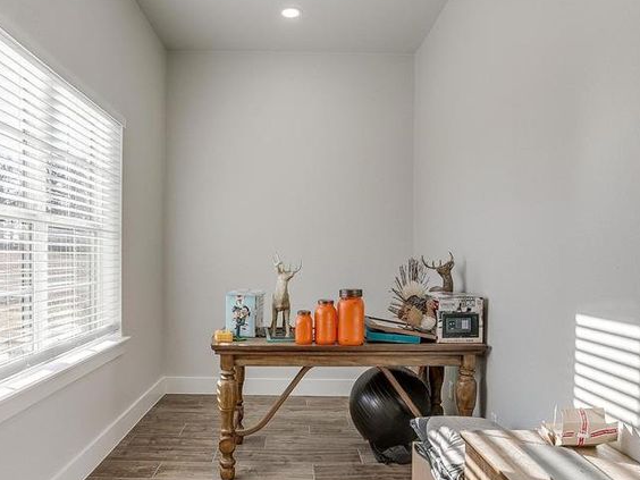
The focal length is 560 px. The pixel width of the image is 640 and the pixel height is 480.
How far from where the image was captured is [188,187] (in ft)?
14.7

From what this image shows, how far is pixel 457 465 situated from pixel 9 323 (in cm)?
176

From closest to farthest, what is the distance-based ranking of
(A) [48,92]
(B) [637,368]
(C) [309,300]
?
1. (B) [637,368]
2. (A) [48,92]
3. (C) [309,300]

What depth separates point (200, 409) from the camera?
156 inches

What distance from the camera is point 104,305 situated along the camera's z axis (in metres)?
3.22

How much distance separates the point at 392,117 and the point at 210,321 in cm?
221

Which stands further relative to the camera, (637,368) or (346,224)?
(346,224)

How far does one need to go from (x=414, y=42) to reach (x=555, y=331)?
9.56 ft

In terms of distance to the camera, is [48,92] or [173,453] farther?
[173,453]

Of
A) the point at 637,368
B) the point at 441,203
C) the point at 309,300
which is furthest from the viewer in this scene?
the point at 309,300

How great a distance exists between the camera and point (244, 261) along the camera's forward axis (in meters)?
4.49

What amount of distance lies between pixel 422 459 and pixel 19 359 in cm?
172

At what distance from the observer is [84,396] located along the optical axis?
2.70 m

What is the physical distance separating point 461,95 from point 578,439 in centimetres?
224

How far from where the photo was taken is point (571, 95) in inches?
81.7

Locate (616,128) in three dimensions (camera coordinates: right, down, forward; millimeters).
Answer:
(899, -335, 1777)

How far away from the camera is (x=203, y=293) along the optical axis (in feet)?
14.6

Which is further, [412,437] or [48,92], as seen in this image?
[412,437]

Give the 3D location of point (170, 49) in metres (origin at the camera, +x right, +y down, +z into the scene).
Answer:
(-1.20, -1.52, 4.48)

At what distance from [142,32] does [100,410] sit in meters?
2.49

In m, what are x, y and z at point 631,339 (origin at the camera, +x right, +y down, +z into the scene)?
(0.89, 0.29, 1.65)

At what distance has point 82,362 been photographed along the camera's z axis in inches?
103

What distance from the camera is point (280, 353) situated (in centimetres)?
272
